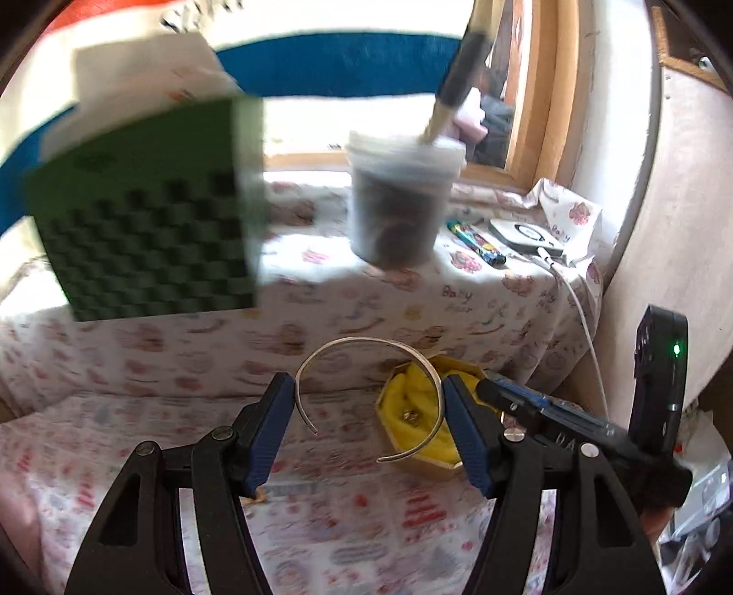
Question: How much deeper does the printed cloth at (x=366, y=526) sit in the image than the green checkered box at (x=151, y=229)? Use a full sentence.
Answer: The range offset of the printed cloth at (x=366, y=526) beyond the green checkered box at (x=151, y=229) is 0.061 meters.

Question: How distant is the cup at (x=398, y=206) from the printed cloth at (x=366, y=526)? Use a full sentence.
Answer: The cup at (x=398, y=206) lies at a distance from the printed cloth at (x=366, y=526) of about 0.255 meters.

Question: Give me the range from the camera to the cup at (x=398, y=206). Use a full sentence.
Answer: The distance between the lens and the cup at (x=398, y=206) is 0.193 meters.

Question: how much further is point (x=149, y=277) than point (x=446, y=396) from the cam
Use a full sentence.
Answer: With point (x=446, y=396) set to zero depth, point (x=149, y=277) sits at 0.029 meters.

Question: What distance is point (x=469, y=154) from the camera at? Use a full sentence.
Answer: From the look of it, point (x=469, y=154) is 0.382 meters from the camera.

